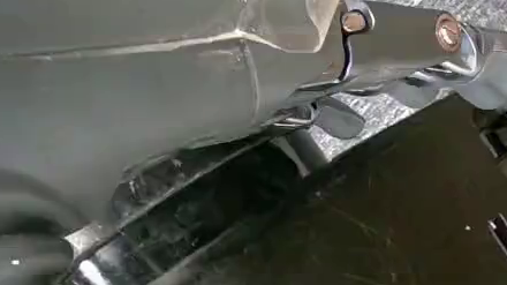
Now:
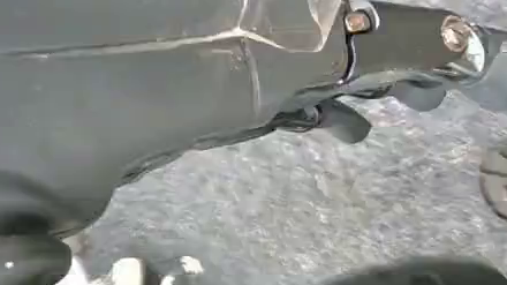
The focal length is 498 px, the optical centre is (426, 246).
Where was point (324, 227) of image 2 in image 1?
hidden
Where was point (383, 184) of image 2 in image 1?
hidden
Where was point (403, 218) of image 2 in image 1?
hidden
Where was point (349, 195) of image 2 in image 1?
hidden
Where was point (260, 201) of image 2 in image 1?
hidden
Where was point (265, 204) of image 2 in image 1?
hidden
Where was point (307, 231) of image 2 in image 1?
hidden
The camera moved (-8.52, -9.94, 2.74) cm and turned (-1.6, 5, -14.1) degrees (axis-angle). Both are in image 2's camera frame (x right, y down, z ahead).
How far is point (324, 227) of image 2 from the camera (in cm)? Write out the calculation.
Match in image 1: hidden, so can't triangulate
Depth ≈ 90.4 cm
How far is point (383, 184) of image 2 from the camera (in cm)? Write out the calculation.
Match in image 1: hidden, so can't triangulate
Depth ≈ 84.4 cm
